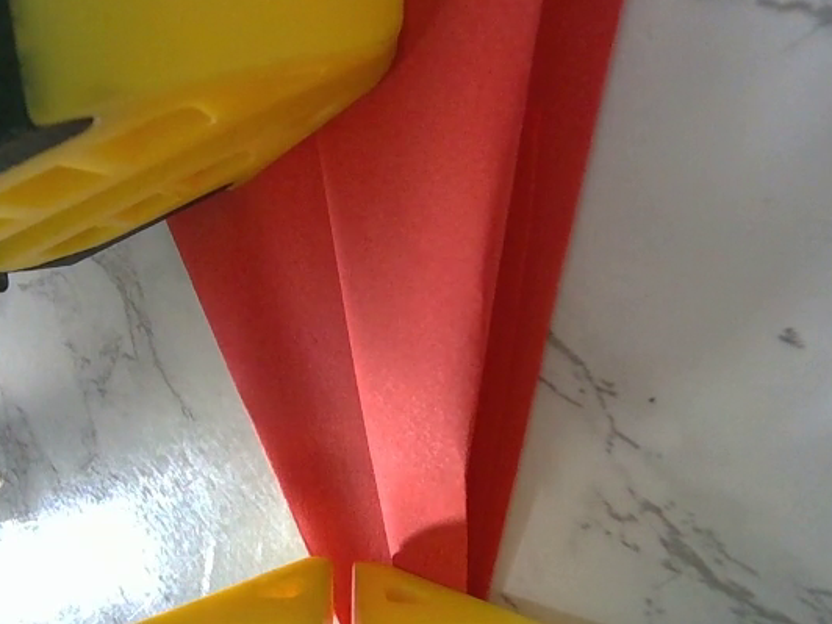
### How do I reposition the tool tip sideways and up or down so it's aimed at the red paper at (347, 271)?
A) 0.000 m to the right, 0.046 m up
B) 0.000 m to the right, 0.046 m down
A

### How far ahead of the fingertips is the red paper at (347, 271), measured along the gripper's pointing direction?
0.013 m.

